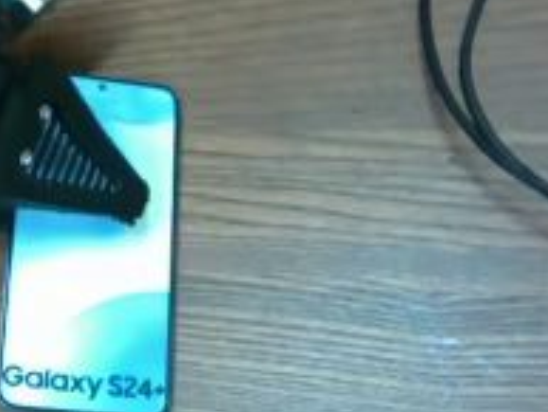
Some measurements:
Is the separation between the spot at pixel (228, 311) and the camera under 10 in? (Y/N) N.
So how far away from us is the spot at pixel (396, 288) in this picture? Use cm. 41.9
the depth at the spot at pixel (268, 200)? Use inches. 17.1
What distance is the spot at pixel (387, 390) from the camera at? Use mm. 404
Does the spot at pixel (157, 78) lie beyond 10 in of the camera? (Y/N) Y.
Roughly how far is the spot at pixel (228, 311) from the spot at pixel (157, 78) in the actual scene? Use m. 0.123
